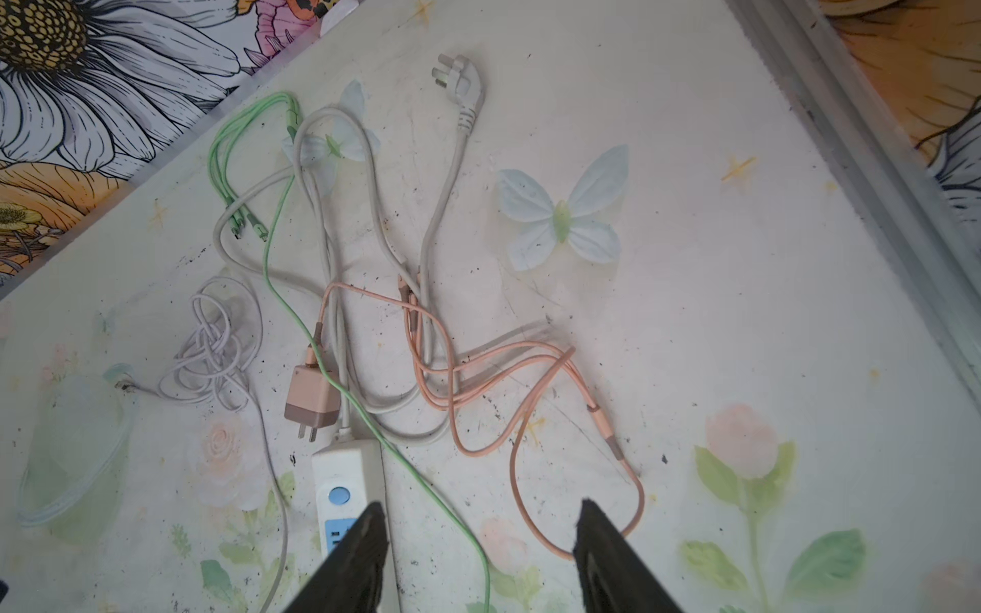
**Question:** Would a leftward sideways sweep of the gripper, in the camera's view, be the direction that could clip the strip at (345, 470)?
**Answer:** yes

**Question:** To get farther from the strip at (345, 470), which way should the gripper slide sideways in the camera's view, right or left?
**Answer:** right

